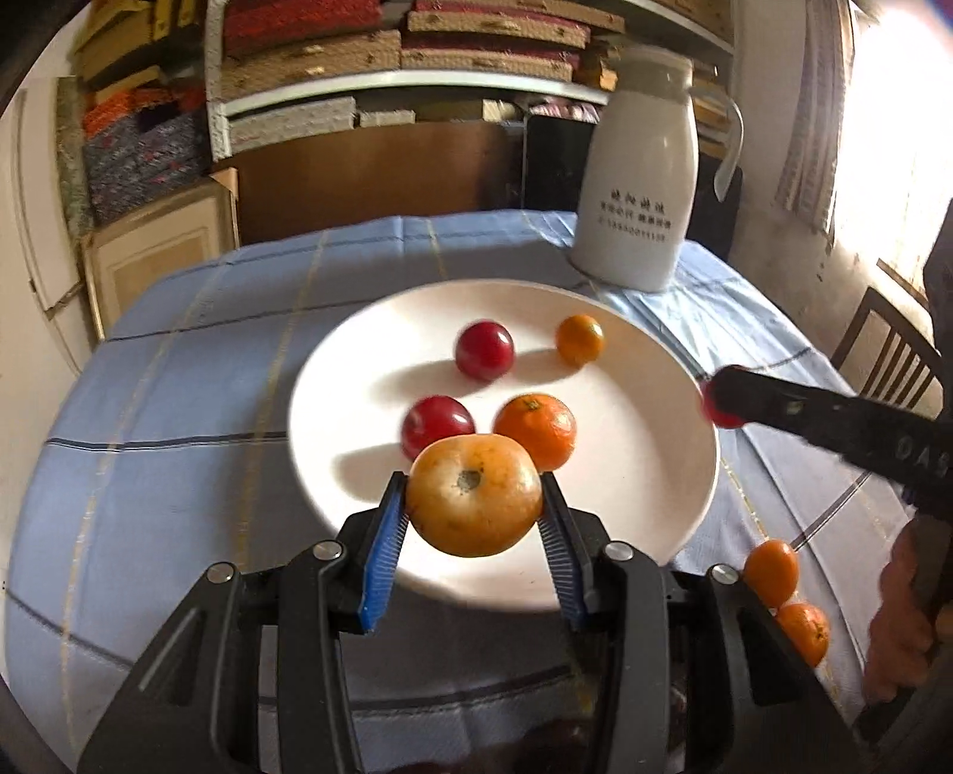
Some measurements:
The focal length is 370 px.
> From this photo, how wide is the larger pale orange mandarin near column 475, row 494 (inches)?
approximately 1.6 inches
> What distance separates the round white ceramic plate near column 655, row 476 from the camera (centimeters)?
approximately 19.5 centimeters
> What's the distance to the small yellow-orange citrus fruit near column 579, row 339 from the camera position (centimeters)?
approximately 25.0 centimeters
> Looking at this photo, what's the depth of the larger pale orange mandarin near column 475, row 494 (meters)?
approximately 0.101 meters
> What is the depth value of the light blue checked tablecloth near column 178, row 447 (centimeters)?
approximately 20.1 centimeters
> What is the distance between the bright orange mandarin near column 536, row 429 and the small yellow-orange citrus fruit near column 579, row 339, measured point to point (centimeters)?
approximately 10.4 centimeters
